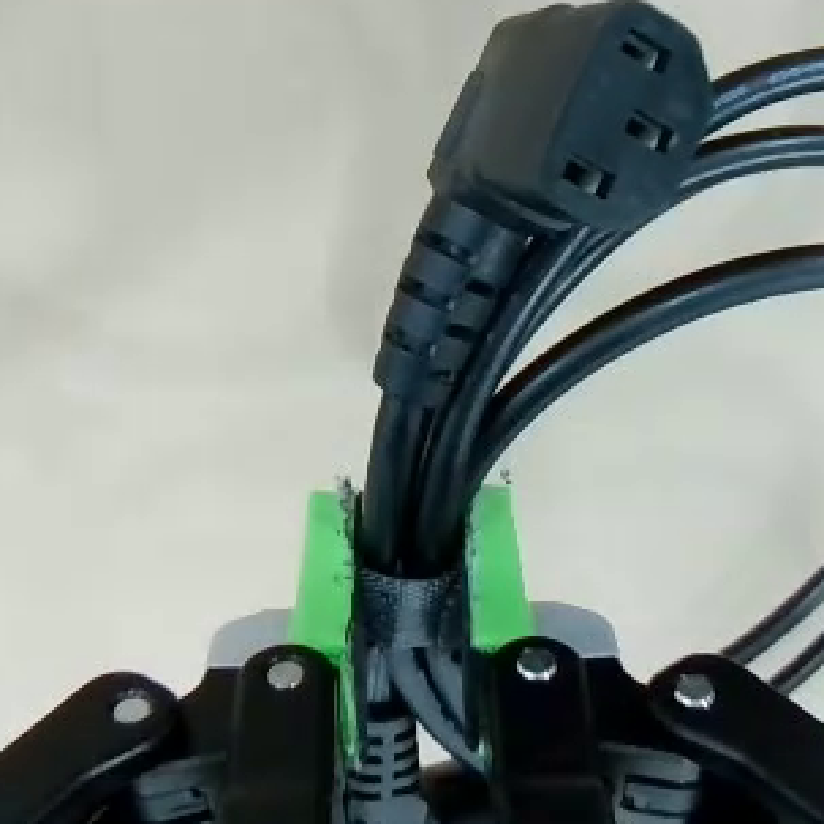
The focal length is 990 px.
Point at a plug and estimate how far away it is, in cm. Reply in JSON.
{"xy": [577, 118], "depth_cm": 11.2}
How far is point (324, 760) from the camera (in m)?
0.09
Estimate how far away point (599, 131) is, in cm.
11.3
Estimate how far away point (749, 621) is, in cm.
34.1
